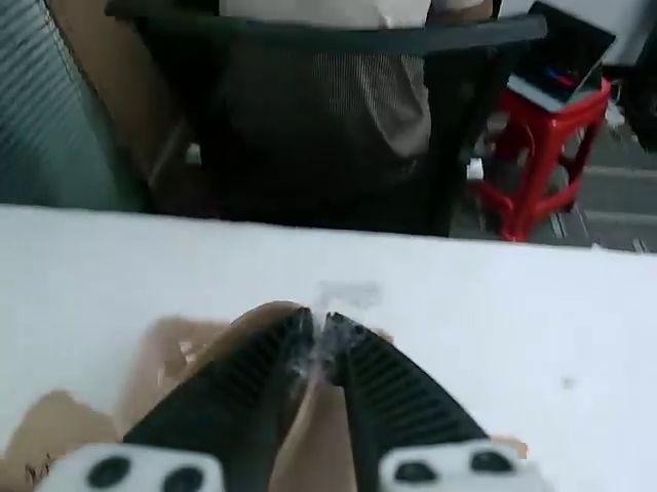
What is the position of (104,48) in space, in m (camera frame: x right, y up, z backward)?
(-0.574, 0.485, -1.136)

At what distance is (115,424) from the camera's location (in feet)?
1.27

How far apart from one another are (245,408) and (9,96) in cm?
111.3

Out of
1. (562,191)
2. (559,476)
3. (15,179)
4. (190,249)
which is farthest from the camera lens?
(562,191)

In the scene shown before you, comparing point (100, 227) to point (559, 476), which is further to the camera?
point (100, 227)

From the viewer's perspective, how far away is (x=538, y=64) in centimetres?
124.6

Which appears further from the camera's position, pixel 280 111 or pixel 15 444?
pixel 280 111

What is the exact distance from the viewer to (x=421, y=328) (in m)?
0.45

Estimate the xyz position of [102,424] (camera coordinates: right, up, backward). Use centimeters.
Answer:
(-19.7, -14.9, -38.6)

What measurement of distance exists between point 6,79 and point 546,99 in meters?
1.24

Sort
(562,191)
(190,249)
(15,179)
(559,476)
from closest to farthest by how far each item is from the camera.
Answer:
1. (559,476)
2. (190,249)
3. (15,179)
4. (562,191)

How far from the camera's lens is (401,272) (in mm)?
489

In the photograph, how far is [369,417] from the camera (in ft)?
0.31

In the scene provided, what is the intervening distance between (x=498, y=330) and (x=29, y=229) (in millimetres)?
528

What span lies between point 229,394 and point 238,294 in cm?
38.7

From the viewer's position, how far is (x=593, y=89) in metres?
1.24

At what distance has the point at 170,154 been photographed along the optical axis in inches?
57.10

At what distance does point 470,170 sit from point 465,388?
1.539 ft

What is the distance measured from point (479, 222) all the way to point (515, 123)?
0.34 metres

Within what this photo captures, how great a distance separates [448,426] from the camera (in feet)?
0.29

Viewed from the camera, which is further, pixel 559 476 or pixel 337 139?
pixel 337 139

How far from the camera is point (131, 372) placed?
42.0cm

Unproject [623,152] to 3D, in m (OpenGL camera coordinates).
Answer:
(1.079, 0.358, -1.761)
